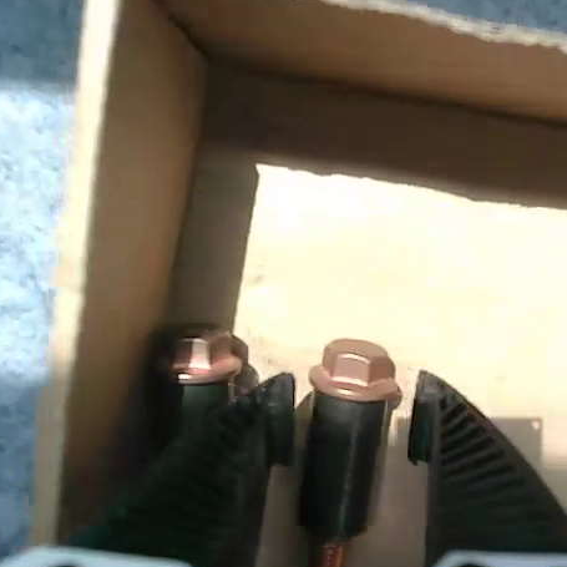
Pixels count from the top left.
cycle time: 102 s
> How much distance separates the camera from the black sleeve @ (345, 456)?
117 millimeters
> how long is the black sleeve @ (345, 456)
31 millimeters
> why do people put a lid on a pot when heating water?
It keeps heat in so the water boils faster.
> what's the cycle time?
102 s
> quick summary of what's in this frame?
A black two-fingered gripper is reaching into an open cardboard box holding two bolt-like parts with copper-coloured hex heads and black cylindrical bodies.
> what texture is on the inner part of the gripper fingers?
They have a row of parallel ribs.
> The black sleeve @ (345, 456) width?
15 millimeters
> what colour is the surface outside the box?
It's blue.
